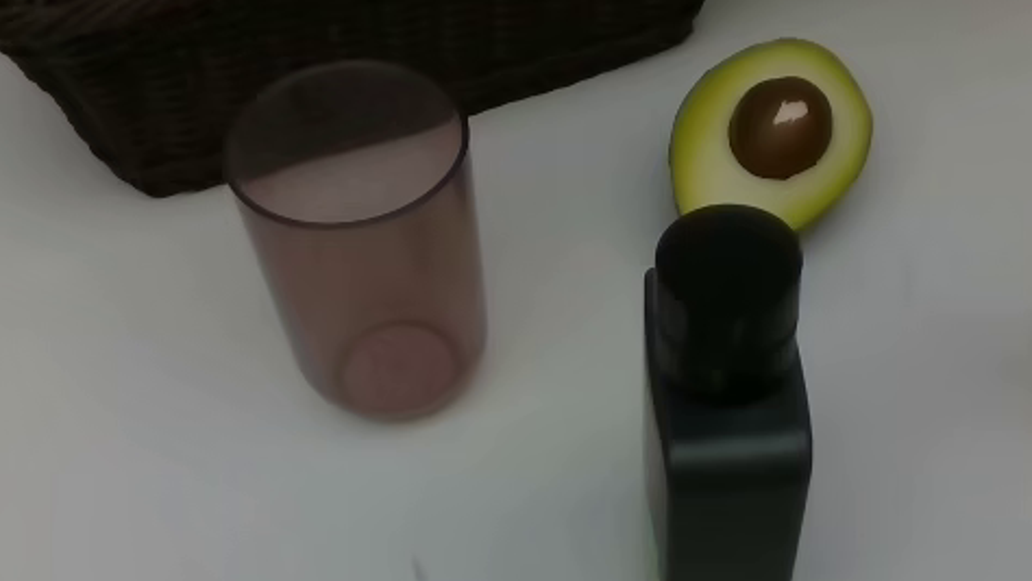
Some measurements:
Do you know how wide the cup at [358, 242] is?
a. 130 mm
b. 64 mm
b

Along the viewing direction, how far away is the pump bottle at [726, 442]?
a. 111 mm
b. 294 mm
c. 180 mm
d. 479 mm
b

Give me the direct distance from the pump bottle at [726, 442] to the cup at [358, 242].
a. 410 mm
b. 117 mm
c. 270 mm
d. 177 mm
b

